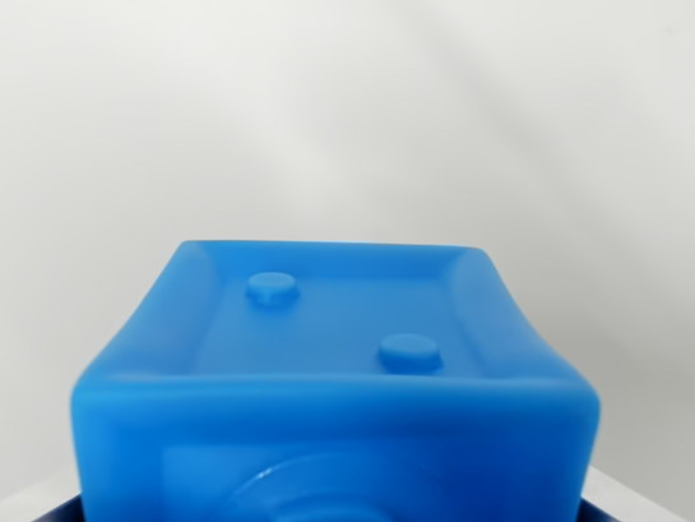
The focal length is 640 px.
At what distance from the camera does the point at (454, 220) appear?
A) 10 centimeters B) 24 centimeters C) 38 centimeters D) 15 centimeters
B

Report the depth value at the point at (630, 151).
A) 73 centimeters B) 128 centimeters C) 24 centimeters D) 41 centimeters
C

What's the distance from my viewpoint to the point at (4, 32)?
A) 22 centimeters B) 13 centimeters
A

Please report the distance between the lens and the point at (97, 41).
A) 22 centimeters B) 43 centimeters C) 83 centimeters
A

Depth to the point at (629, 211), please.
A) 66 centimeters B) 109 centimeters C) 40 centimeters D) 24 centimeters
D

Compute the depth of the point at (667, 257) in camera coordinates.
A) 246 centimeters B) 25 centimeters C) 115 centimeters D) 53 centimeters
B

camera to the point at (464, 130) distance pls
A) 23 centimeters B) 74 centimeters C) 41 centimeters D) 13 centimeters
A

